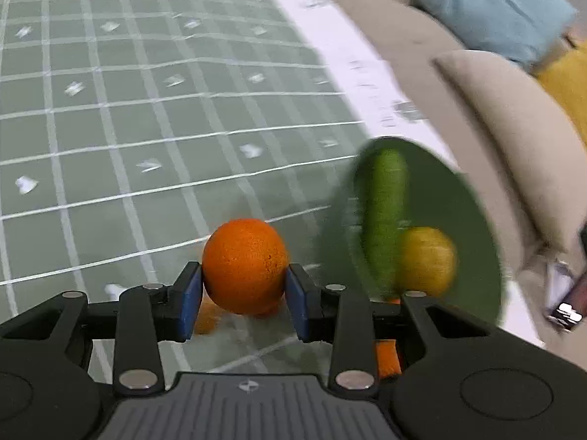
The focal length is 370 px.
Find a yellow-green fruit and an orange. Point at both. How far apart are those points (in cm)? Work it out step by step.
Yellow-green fruit: at (428, 255), depth ≈ 28.4 cm
Orange: at (244, 259), depth ≈ 14.2 cm
Offset in the image plane ≈ 15.8 cm
Depth offset = 28.4 - 14.2 = 14.2 cm
Distance = √(offset in the image plane² + depth offset²) = √(15.8² + 14.2²) = 21.2 cm
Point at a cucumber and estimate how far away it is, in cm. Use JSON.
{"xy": [384, 208], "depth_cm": 27.8}
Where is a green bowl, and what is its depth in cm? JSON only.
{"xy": [441, 201], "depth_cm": 33.2}
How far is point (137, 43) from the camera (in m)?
0.358
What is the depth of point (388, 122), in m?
0.465
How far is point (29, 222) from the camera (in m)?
0.225
